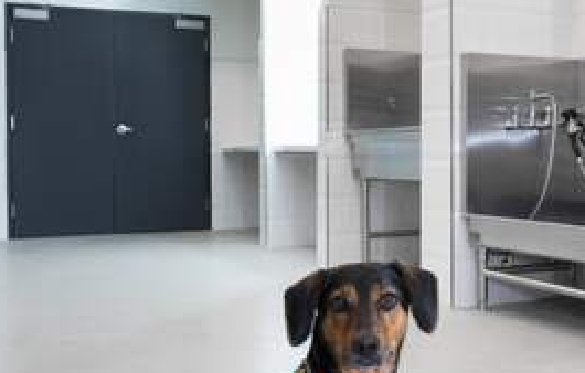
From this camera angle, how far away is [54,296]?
4.96 meters

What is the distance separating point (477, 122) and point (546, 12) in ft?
2.44

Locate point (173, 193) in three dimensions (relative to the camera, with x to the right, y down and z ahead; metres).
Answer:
(-1.16, 0.07, 8.93)

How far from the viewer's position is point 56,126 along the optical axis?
28.0ft

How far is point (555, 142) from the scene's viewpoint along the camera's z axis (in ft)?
14.2

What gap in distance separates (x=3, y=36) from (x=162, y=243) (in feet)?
7.99

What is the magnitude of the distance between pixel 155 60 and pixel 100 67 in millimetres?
526

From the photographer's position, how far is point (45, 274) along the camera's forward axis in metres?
5.87

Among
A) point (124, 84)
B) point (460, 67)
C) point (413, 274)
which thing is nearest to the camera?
point (413, 274)

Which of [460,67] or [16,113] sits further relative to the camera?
[16,113]

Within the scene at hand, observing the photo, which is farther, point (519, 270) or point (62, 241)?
point (62, 241)

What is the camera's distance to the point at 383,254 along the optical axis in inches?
236

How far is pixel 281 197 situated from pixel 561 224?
3.99 m

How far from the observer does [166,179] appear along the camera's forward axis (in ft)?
29.2

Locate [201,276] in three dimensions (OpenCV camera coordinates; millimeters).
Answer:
(-560, 573, 5648)

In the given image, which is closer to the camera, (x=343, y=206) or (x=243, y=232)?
(x=343, y=206)

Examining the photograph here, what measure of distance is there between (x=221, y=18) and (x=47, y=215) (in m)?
2.55

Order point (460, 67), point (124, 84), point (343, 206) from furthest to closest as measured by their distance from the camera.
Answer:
point (124, 84), point (343, 206), point (460, 67)

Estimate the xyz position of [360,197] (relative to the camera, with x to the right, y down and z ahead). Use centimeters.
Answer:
(47, 8, 599)

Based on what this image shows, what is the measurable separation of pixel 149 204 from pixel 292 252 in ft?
7.53

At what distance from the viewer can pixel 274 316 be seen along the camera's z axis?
4212 millimetres

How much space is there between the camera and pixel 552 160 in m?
4.35

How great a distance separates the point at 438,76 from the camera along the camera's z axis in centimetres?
440
